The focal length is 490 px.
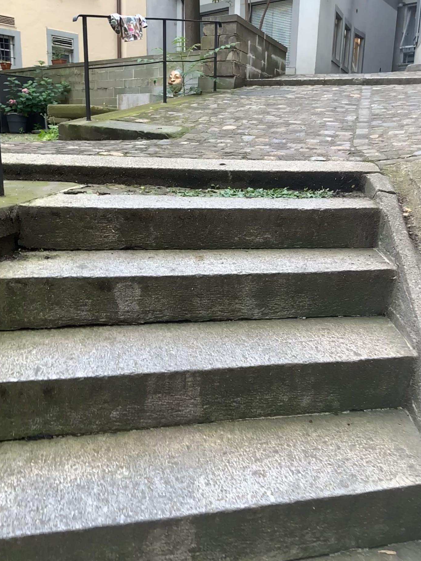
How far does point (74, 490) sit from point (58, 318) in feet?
1.97

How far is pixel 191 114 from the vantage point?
4.32m

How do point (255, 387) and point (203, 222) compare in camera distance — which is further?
point (203, 222)

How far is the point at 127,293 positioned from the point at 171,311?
16cm

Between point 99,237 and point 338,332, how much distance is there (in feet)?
3.09

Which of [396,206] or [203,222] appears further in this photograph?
[396,206]

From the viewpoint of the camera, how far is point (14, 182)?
7.43ft

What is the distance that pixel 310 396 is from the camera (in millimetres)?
1473

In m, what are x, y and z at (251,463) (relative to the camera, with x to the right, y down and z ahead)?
(0.10, 0.46, 1.25)

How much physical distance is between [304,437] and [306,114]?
3.46 m

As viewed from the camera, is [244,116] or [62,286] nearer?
[62,286]

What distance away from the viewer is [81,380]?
131 centimetres

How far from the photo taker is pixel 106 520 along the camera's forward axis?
1.06 meters

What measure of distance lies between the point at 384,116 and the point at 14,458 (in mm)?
3847

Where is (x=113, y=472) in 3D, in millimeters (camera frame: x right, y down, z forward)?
(-235, 465, 1198)

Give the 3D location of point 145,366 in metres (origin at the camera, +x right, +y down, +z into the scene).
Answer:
(-0.18, 0.24, 1.37)

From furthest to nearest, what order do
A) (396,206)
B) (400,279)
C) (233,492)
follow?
(396,206) → (400,279) → (233,492)

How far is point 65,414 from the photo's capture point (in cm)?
134

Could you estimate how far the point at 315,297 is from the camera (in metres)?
1.75

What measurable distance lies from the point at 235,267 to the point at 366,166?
1335mm

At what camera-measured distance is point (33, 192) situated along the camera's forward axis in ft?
7.03

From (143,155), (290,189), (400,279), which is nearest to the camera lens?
(400,279)

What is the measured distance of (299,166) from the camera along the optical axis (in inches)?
104
